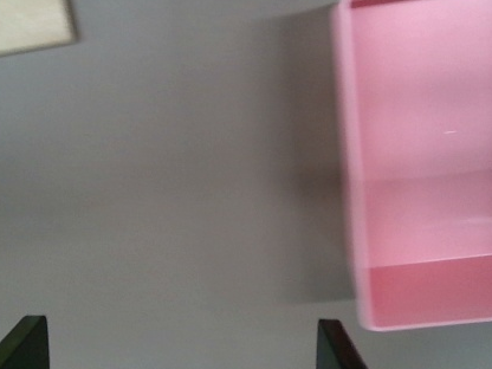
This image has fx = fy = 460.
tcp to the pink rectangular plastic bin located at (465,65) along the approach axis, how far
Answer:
12.3 in
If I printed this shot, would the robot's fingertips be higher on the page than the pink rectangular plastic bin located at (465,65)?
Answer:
No
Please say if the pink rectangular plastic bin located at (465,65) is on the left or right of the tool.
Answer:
Right
